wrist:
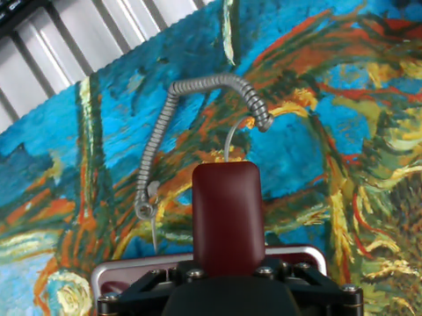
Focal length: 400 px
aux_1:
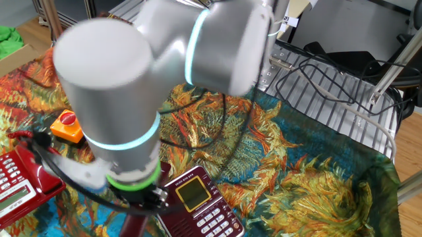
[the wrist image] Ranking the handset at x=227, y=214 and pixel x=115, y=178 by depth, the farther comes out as pixel x=115, y=178.
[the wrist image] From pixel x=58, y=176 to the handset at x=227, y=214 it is 26.2 cm.
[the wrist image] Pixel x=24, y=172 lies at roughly 37.9 cm from the camera.
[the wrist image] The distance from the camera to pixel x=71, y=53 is 37.1 cm.
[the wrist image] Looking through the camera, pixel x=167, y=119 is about 37.7 cm away.
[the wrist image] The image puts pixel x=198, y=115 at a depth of 37.8 cm.
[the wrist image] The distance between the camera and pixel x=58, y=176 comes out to 38.0 cm.
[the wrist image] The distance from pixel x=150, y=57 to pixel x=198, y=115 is 6.9 cm.
